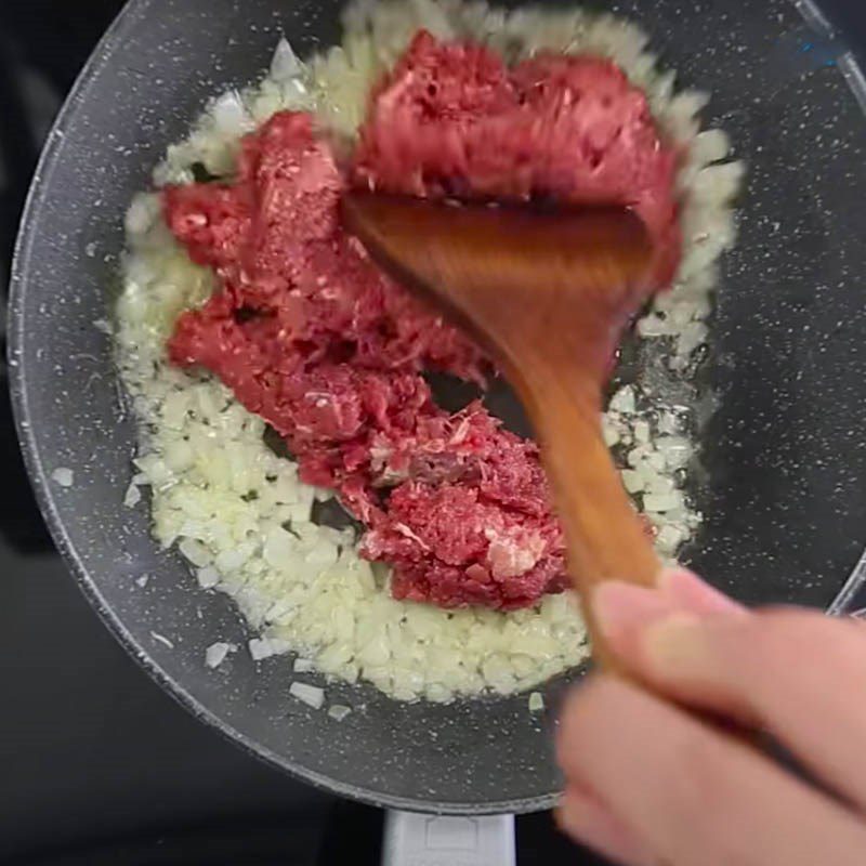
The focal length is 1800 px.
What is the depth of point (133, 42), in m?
0.50
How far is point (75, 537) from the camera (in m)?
0.52
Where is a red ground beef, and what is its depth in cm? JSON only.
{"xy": [381, 332], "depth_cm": 56.1}
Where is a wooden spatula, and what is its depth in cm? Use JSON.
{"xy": [538, 339], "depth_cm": 50.0}
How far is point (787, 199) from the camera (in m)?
0.56
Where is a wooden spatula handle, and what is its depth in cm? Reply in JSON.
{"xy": [589, 495], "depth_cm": 44.7}
